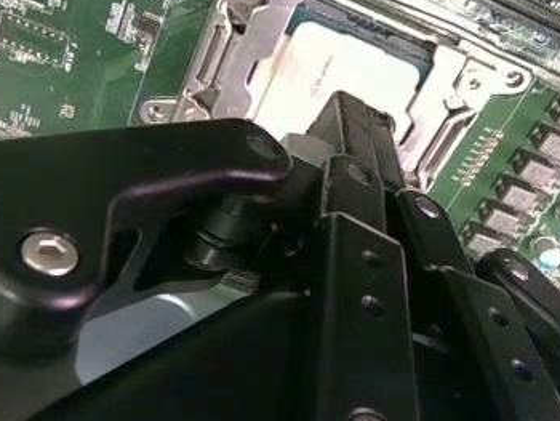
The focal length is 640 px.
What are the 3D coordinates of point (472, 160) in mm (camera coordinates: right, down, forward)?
(63, -16, 202)

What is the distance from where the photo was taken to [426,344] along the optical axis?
9.4cm

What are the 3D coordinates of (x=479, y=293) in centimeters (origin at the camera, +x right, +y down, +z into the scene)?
(3.1, 1.3, 9.8)

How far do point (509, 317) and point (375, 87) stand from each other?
101 mm

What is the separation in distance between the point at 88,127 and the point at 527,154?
140 mm

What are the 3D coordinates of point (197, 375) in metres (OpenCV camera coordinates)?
(-0.009, 0.018, 0.072)

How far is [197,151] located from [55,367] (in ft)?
0.13

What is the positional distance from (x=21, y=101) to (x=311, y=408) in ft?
0.55

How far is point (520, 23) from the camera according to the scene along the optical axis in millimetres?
174

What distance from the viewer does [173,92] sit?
195 mm

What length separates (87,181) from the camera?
0.08 metres

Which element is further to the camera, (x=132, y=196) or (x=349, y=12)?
(x=349, y=12)

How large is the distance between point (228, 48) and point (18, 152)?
106 millimetres

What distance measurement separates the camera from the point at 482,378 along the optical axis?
8.2cm

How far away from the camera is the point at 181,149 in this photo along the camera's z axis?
99 mm

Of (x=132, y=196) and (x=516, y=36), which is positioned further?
(x=516, y=36)

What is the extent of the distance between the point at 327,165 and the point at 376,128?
0.04 m

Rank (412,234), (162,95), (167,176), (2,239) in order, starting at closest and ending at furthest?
(2,239)
(167,176)
(412,234)
(162,95)

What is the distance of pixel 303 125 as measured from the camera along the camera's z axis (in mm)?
190

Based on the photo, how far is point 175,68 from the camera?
19.0 cm

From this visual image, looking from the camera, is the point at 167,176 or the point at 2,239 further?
the point at 167,176

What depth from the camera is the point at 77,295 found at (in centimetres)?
6.9

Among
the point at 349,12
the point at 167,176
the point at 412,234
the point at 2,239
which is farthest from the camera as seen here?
the point at 349,12
